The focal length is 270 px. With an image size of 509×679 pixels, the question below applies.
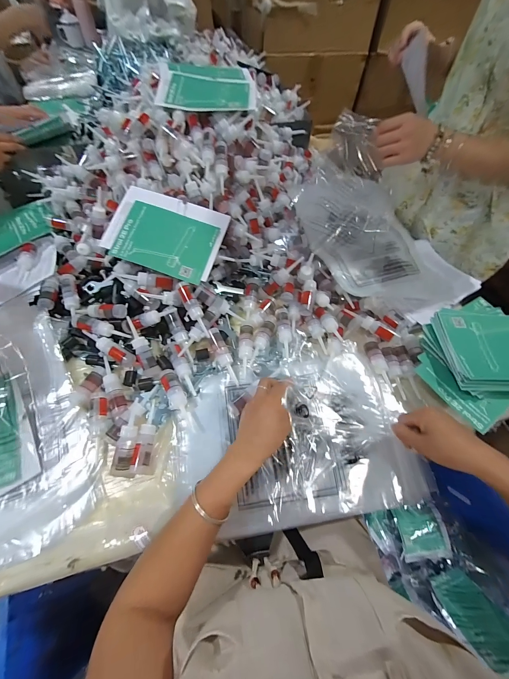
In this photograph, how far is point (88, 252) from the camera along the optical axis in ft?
1.815

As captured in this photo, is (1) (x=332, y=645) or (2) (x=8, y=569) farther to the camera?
(2) (x=8, y=569)

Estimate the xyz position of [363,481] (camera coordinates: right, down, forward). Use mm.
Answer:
(169, 220, 423)

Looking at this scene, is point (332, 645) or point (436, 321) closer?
point (332, 645)

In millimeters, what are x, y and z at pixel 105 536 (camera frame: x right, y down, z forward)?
(-206, 272, 377)

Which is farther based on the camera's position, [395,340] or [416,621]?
[395,340]

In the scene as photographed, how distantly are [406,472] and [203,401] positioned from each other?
13.62 inches

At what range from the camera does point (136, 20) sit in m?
1.044

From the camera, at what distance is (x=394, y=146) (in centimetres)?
48.4

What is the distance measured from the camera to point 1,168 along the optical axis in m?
0.629

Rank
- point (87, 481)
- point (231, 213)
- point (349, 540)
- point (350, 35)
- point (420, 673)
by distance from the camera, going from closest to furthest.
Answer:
point (420, 673)
point (87, 481)
point (349, 540)
point (231, 213)
point (350, 35)

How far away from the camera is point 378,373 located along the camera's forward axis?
484 millimetres

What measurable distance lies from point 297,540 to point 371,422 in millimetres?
257

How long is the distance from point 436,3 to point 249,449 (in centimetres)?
179.4

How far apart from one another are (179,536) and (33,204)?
81.0 centimetres

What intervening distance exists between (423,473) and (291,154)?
73.9 cm

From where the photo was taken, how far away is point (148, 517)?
0.389 metres

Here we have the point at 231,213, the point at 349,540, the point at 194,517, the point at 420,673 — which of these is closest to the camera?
the point at 420,673

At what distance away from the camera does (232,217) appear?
558 mm

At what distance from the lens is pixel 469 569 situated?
0.759 m

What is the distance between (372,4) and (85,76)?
48.78 inches

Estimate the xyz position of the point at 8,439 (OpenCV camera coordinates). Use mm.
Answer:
(-370, 150, 411)

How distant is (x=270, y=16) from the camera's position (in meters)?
1.101
